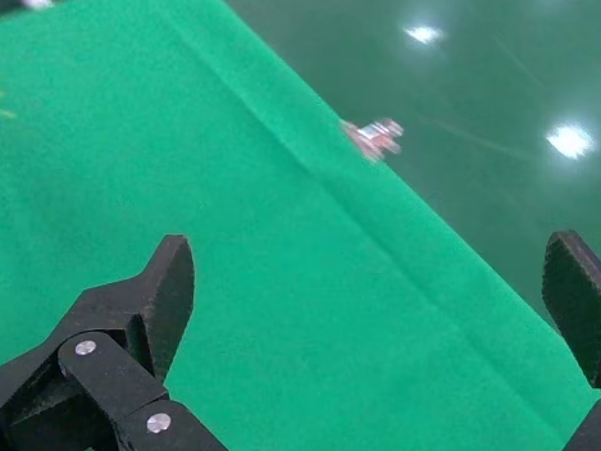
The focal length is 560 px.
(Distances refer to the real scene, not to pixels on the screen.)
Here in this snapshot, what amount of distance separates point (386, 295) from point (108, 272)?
0.305 metres

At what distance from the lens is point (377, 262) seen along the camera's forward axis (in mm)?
596

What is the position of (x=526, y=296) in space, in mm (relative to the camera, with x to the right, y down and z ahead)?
(228, 72, 553)

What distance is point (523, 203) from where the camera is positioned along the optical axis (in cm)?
61.8

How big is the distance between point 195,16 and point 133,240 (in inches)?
17.33

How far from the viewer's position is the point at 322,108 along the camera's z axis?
74.6 centimetres

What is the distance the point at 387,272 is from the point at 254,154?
0.239 metres

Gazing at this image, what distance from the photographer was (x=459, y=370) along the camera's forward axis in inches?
20.36

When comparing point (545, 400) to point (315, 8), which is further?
point (315, 8)

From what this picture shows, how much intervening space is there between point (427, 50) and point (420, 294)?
0.401 meters

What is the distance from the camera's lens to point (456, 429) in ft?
1.595

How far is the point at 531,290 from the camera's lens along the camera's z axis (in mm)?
557

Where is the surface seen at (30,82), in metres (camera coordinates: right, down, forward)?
(-0.401, -0.213, 0.850)

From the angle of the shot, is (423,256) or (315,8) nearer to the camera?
(423,256)

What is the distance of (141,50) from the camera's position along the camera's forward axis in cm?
87.0

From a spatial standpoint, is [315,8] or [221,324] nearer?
[221,324]

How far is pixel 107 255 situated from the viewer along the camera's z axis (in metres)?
0.641

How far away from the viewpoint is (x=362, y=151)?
2.271ft

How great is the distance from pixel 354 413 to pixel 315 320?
100mm

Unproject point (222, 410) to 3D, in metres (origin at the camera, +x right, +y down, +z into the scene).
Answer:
(-0.072, 0.172, 0.525)

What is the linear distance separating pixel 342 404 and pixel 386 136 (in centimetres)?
34.6
